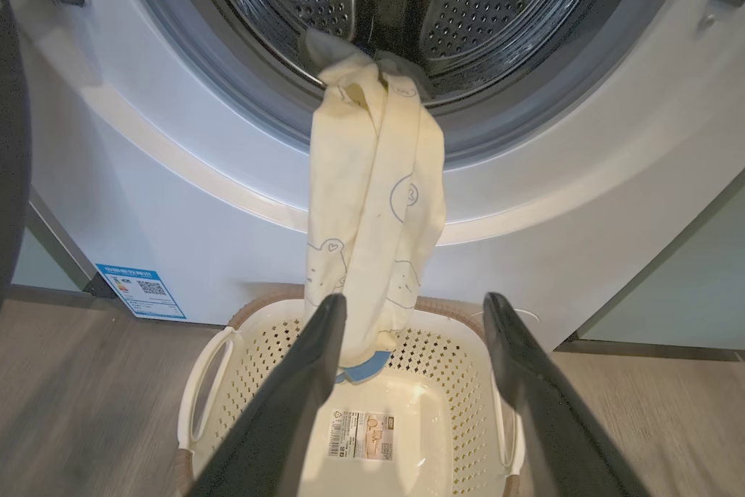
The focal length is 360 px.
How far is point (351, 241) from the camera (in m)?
0.315
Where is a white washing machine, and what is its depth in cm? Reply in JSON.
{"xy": [607, 114], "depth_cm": 26.1}
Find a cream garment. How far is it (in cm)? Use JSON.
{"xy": [377, 213], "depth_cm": 29.5}
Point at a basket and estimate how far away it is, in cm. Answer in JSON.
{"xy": [448, 478], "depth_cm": 41.9}
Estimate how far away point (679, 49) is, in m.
0.224
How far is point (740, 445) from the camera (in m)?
0.529
